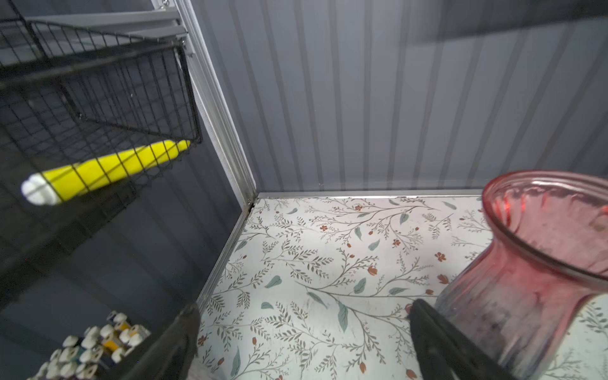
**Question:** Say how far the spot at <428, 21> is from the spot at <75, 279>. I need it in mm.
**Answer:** Around 597 mm.

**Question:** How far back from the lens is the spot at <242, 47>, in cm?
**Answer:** 41.0 cm, roughly.

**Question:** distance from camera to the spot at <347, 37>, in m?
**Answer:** Depth: 0.369 m.

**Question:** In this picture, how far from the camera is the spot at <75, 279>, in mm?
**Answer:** About 260 mm from the camera.

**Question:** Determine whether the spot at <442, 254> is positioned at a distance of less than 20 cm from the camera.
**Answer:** No.

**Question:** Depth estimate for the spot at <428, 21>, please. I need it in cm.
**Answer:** The camera is 33.6 cm from the spot at <428, 21>.

